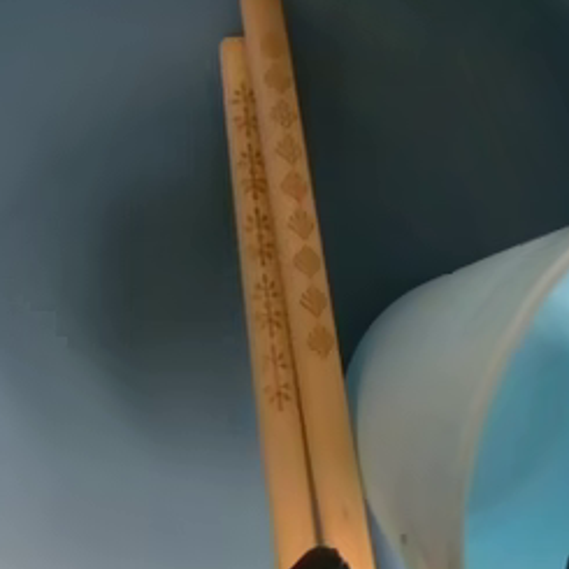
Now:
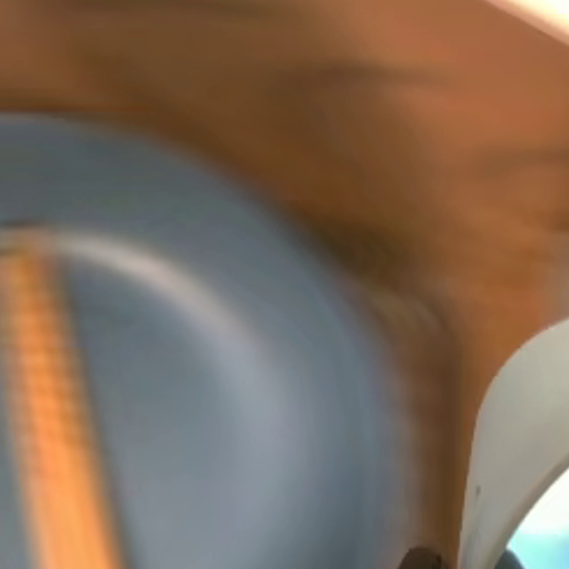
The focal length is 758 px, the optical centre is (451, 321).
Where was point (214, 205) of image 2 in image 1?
out of view
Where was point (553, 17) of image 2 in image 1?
out of view
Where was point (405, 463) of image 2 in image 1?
out of view
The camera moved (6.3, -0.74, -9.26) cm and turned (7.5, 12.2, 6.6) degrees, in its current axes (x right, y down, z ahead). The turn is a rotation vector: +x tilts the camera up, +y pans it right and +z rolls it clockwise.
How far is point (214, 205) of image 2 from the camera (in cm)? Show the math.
In image 1: out of view, so can't triangulate
Depth ~ 23.8 cm
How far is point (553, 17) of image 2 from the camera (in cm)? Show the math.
In image 1: out of view, so can't triangulate
Depth ~ 41.4 cm
